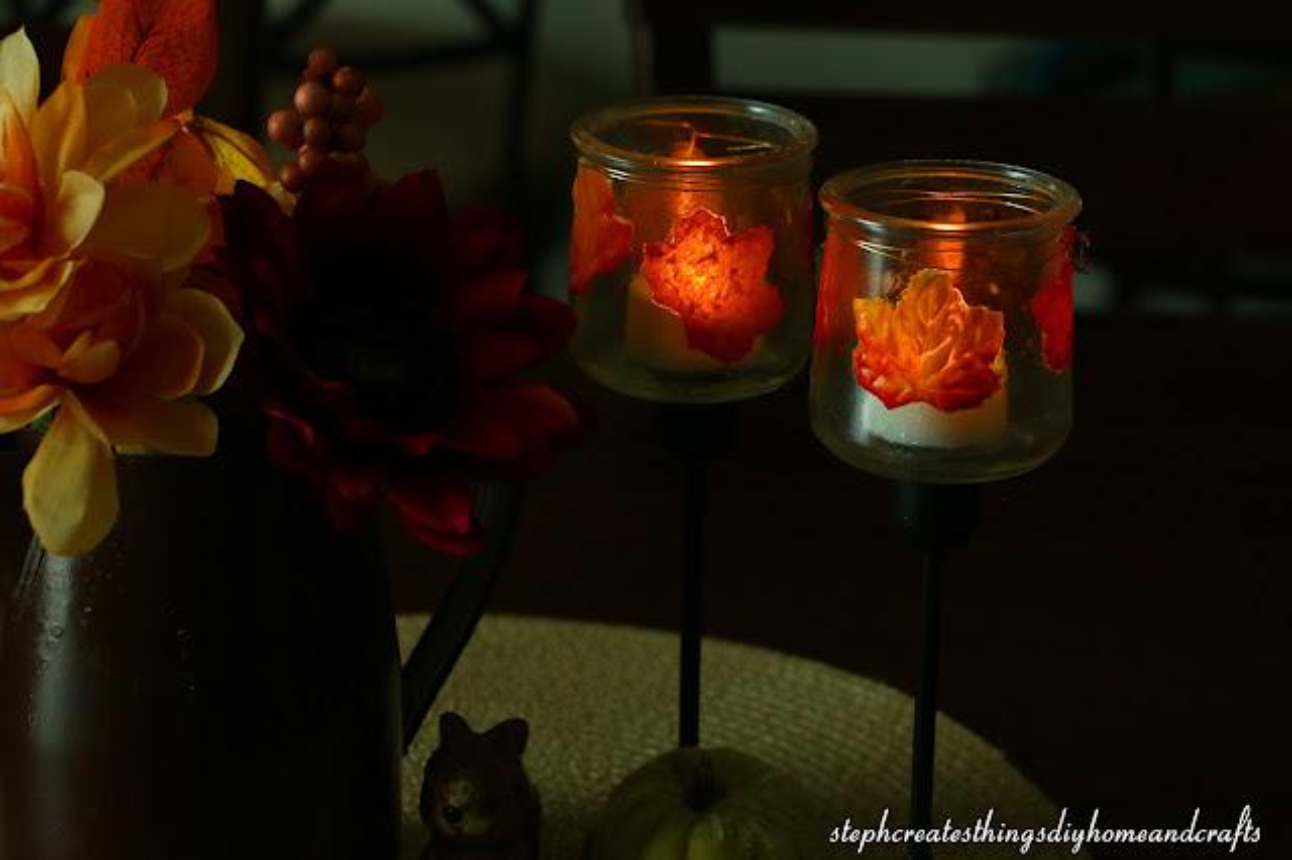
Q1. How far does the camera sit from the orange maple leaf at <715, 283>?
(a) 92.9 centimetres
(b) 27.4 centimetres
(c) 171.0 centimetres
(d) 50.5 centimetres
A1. a

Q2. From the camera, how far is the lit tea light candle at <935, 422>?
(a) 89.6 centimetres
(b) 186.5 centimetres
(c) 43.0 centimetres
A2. a

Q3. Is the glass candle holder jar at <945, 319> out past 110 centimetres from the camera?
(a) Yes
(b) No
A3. b

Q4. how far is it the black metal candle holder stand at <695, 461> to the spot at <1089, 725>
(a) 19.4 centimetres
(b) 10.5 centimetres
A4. a

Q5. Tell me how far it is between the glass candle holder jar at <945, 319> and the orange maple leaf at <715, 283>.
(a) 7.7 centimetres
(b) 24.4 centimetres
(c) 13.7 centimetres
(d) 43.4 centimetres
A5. a

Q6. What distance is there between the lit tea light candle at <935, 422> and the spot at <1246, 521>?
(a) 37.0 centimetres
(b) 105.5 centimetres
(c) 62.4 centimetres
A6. a

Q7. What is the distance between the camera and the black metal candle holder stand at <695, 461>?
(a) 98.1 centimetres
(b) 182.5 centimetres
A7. a

